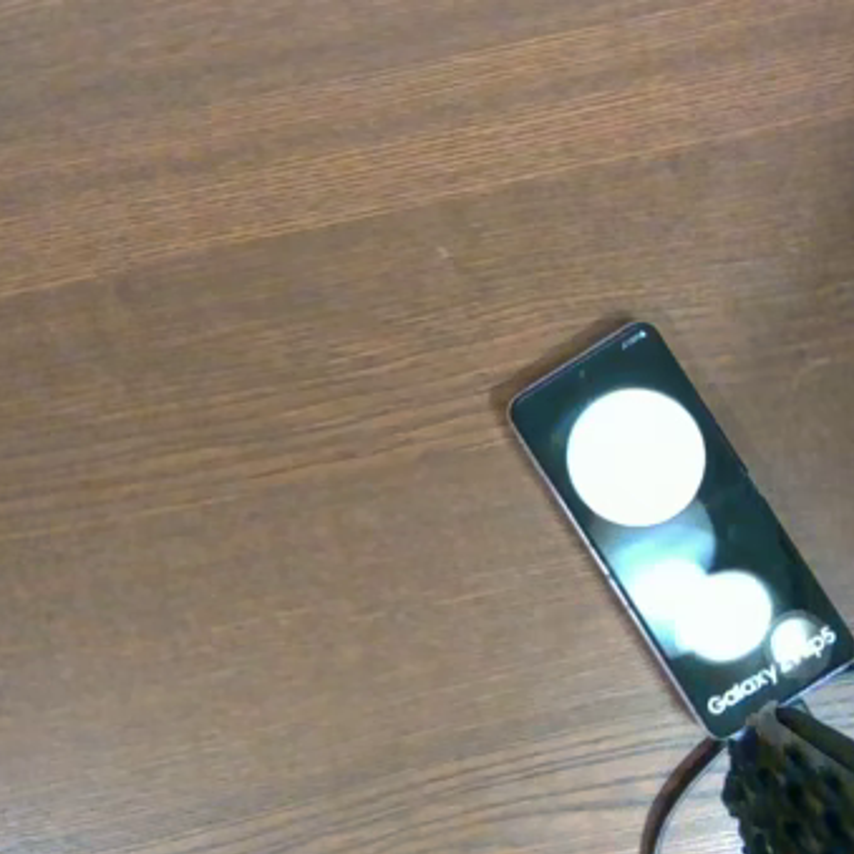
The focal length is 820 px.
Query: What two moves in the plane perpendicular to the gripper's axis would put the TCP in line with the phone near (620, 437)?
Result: right by 10.1 centimetres / down by 6.9 centimetres
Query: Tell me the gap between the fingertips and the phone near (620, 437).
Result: 26.4 centimetres
